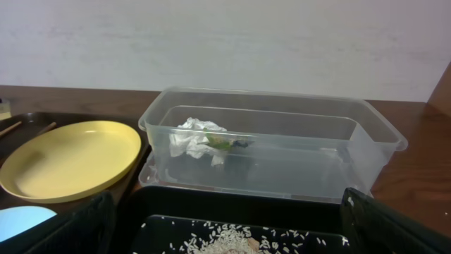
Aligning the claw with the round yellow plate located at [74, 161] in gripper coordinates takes 9.3 inches to the left and 5.0 inches down.
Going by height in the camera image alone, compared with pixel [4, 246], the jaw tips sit higher.
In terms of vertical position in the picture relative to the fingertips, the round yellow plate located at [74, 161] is further up.
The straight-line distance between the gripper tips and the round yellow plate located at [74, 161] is 13.8 inches.
